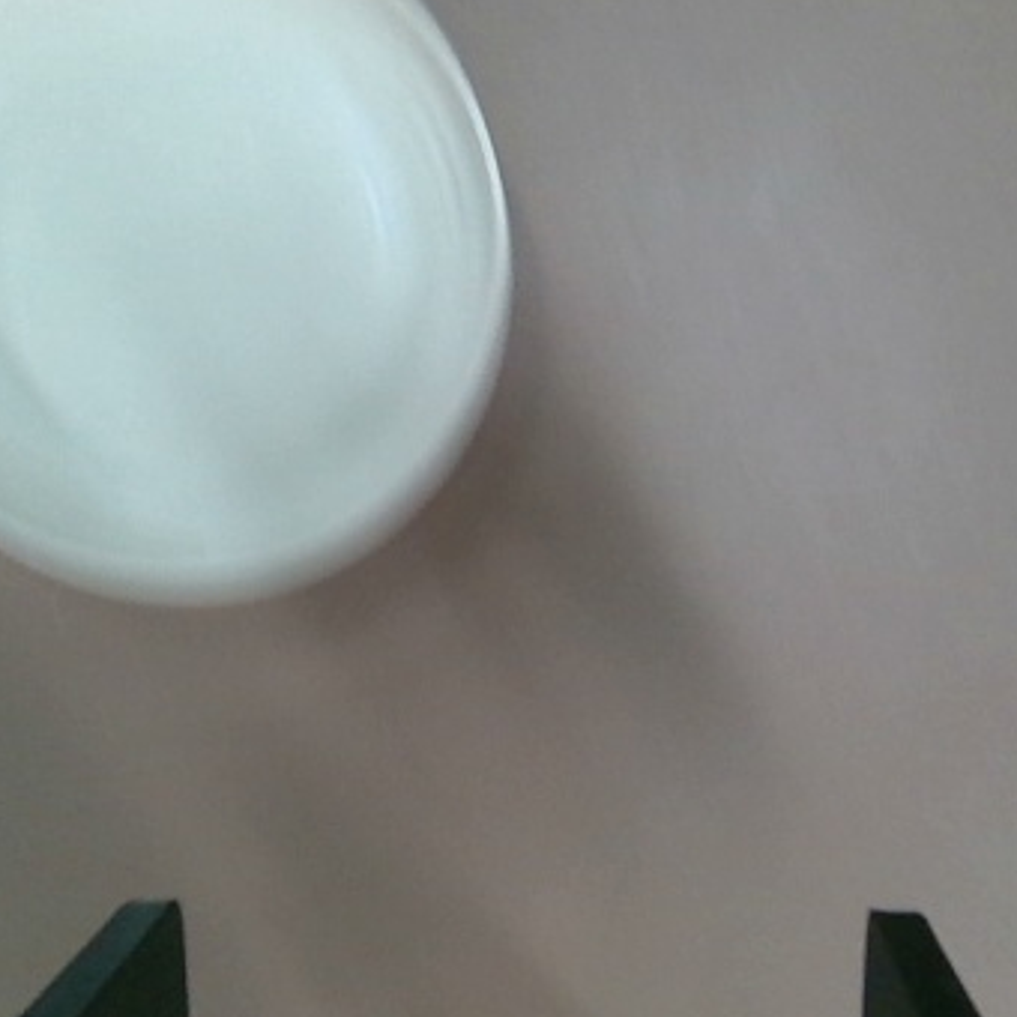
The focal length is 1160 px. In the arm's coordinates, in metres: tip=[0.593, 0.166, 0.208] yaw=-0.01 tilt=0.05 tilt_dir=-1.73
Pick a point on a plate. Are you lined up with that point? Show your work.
Plate: pixel (163, 234)
Going straight down, the gripper lands at: (576, 590)
Gap right in the picture: about -0.123 m
Gap up in the picture: about 0.114 m
Picture right, in the arm's axes = (cos(yaw), sin(yaw)) = (cos(-0.01), sin(-0.01)) = (1.000, -0.010)
Picture up, in the arm's axes = (-sin(yaw), cos(yaw)) = (0.010, 1.000)
Move = gap right * picture right + gap up * picture up = -0.123 * (1.000, -0.010) + 0.114 * (0.010, 1.000) = (-0.122, 0.115) m
Target = tip + move = (0.593, 0.166) + (-0.122, 0.115) = (0.471, 0.281) m
Distance to move = sqrt((-0.122)^2 + 0.115^2) = 0.168 m
Lined up (within 0.02 m)? 0.168 >= 0.02, so no
